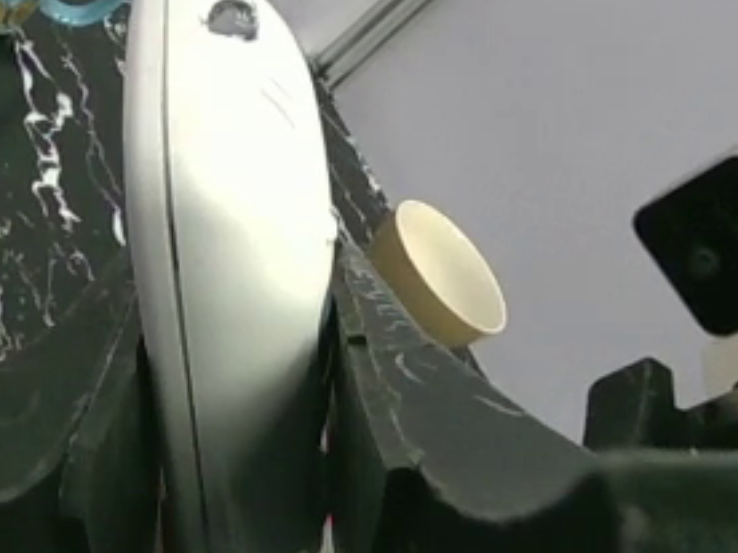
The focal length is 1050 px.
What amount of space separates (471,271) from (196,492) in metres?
0.708

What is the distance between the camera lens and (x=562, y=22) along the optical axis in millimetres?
918

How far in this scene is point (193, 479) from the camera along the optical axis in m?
0.105

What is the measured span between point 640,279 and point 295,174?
2.621 feet

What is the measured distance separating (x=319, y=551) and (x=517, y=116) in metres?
0.847

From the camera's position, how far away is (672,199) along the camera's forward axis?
0.290 m

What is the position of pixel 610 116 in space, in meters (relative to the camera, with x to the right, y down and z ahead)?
(0.201, -0.136, 0.889)

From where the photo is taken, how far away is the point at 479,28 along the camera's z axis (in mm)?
963

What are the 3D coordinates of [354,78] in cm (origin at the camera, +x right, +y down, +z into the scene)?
(-1.5, -19.9, 103.8)

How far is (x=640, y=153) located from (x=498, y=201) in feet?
0.429

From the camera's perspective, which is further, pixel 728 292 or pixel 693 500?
pixel 728 292

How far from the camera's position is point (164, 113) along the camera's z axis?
0.092 m

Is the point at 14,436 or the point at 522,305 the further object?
the point at 522,305

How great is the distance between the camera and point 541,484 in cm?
7.3

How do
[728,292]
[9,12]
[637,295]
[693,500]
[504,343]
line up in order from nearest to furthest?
[693,500] < [728,292] < [9,12] < [637,295] < [504,343]

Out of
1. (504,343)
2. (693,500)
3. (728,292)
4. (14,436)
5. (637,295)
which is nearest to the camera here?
(693,500)

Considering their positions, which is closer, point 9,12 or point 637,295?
point 9,12

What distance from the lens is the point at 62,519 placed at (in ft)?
0.182

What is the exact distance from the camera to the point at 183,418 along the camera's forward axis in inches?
4.02

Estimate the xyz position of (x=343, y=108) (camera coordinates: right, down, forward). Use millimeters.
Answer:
(-26, -169, 1040)

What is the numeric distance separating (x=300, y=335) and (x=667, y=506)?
0.232ft

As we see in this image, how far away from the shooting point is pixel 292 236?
99 millimetres
